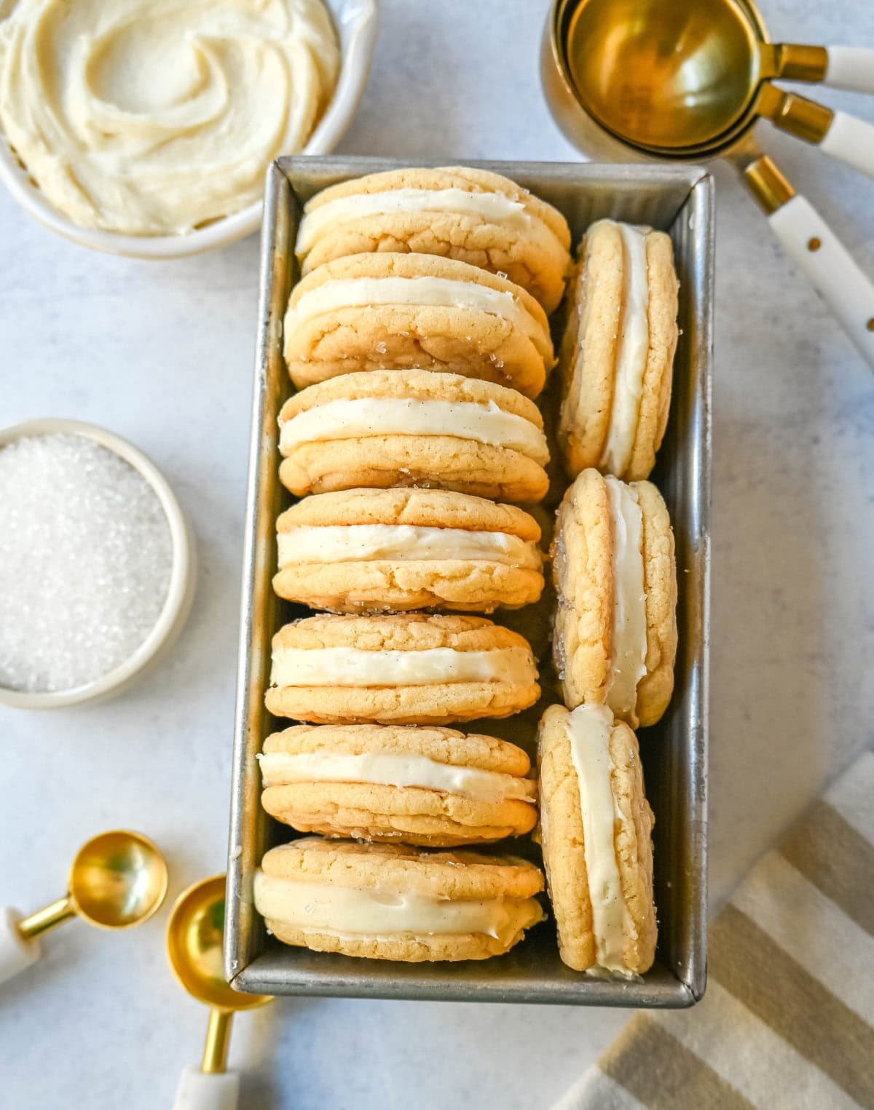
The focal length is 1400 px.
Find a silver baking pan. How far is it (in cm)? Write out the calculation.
Position in the image: (658, 744)
Edges: (471, 997), (537, 164)
Size in pixels = √((537 - 471)² + (997 - 164)²) = 836 px
Actual size ≈ 23.2 cm
Depth = focal length · actual size / size in pixels = 1400 · 23.2 / 836 = 38.9 cm
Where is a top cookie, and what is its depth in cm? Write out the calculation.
Position in the image: (442, 226)
Edges: (304, 207), (569, 241)
Size in pixels = √((569 - 304)² + (241 - 207)²) = 267 px
Actual size ≈ 7.4 cm
Depth = focal length · actual size / size in pixels = 1400 · 7.4 / 267 = 38.8 cm
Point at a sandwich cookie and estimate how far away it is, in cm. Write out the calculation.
Position in the image: (397, 900)
Edges: (254, 890), (541, 910)
Size in pixels = √((541 - 254)² + (910 - 890)²) = 288 px
Actual size ≈ 7.4 cm
Depth = focal length · actual size / size in pixels = 1400 · 7.4 / 288 = 36.0 cm
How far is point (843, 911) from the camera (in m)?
0.445
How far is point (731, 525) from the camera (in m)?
0.472
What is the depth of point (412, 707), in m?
0.362
